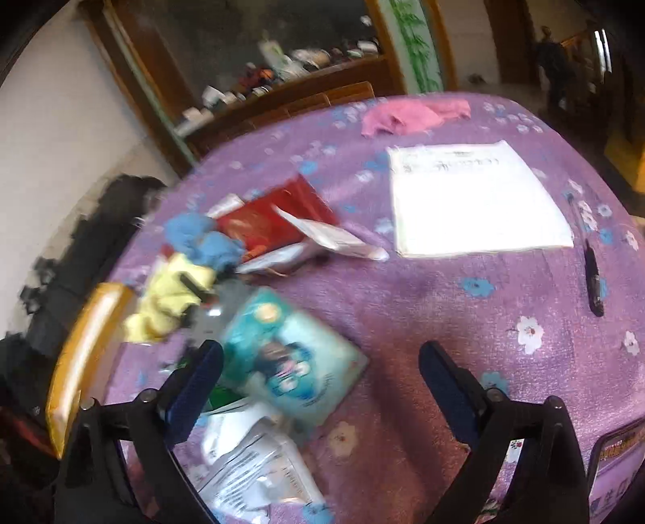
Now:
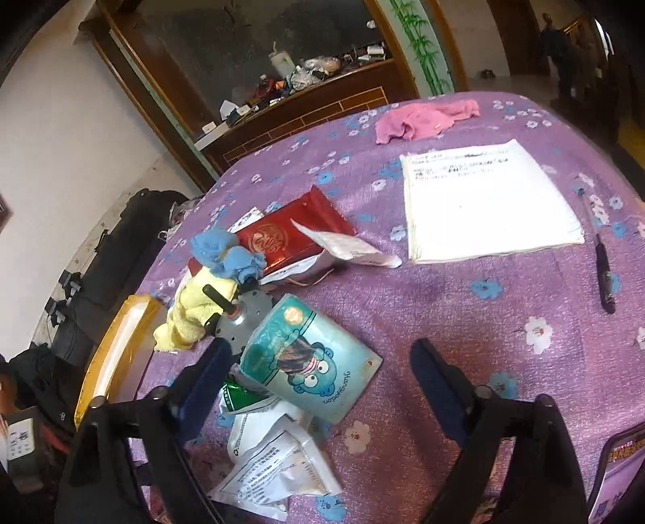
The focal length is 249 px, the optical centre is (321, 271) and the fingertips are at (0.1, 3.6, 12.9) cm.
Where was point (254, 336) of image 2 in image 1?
[230, 332]
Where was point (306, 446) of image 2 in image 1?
[287, 451]
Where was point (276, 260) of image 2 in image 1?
[256, 248]
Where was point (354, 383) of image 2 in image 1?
[338, 383]
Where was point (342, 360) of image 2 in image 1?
[325, 360]
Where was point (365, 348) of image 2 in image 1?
[349, 345]
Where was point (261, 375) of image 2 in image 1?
[237, 375]
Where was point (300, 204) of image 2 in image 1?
[283, 191]
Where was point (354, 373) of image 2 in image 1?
[338, 374]
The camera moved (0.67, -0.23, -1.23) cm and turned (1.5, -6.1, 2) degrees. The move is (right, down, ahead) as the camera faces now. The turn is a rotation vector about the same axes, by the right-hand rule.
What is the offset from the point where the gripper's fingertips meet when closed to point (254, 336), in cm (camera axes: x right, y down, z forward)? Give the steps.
In image 1: (230, 332)
Lens distortion: small
Without the rotation = (230, 332) rotated by (-1.5, 6.1, -2) degrees = (261, 340)
Shift in x = 261 − 254 = 7 px, too small to triangulate
Depth ≈ 14.0 cm
Right of the camera ≈ -3.9 cm
Down from the camera ≈ 3.9 cm
From the fingertips = (right, down, depth) − fingertips = (-3.9, 3.9, 14.0) − (0.1, 3.6, 12.9) = (-4.0, 0.3, 1.1) cm
Between the fingers? maybe
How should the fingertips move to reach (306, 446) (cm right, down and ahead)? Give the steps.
In image 1: (287, 451)
Lens distortion: too large to triangulate
Depth ≈ 13.3 cm
Right of the camera ≈ -1.0 cm
Down from the camera ≈ 11.5 cm
From the fingertips = (right, down, depth) − fingertips = (-1.0, 11.5, 13.3) − (0.1, 3.6, 12.9) = (-1.1, 7.9, 0.4) cm
Between the fingers? no
